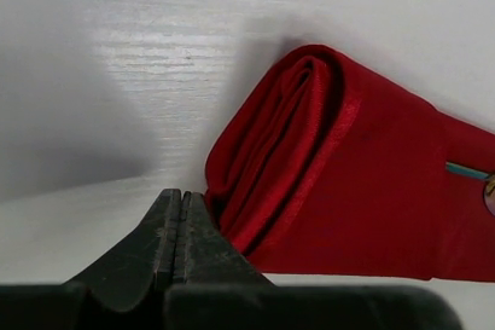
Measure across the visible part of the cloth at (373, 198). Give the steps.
True size: about 8.2 cm
Opposite edges: (337, 274), (423, 99)
Size in pixels = sqrt((423 - 337)^2 + (274 - 99)^2) = 195 px
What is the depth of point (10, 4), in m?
0.114
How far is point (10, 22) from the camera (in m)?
0.116
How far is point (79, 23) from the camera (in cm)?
12.3
